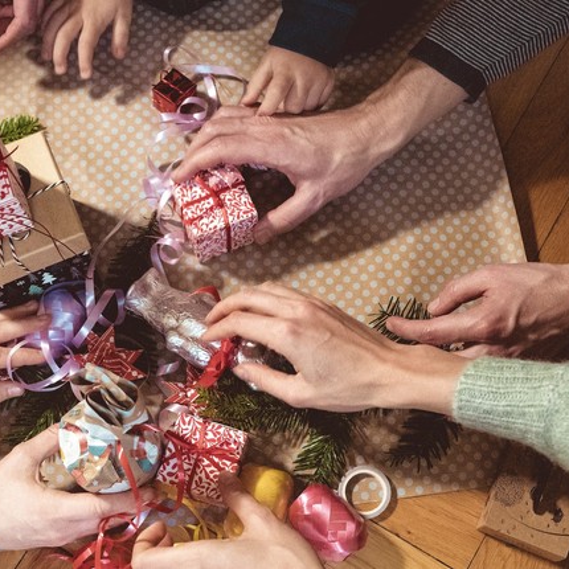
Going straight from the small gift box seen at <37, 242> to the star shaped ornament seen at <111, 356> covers 102 millimetres.
